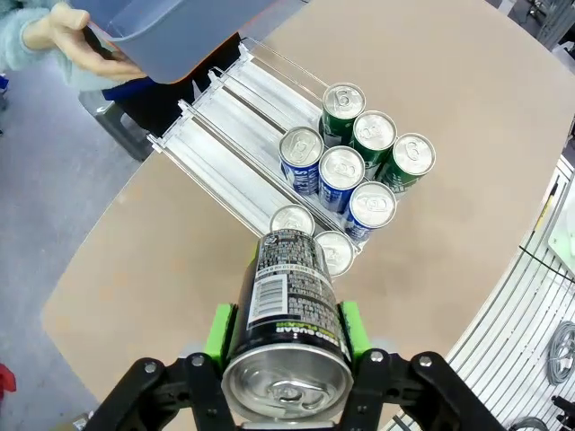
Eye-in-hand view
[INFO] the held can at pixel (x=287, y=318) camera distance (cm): 11
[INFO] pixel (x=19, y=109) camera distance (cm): 171
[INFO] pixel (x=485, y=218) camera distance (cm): 47
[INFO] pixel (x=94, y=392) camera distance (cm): 47
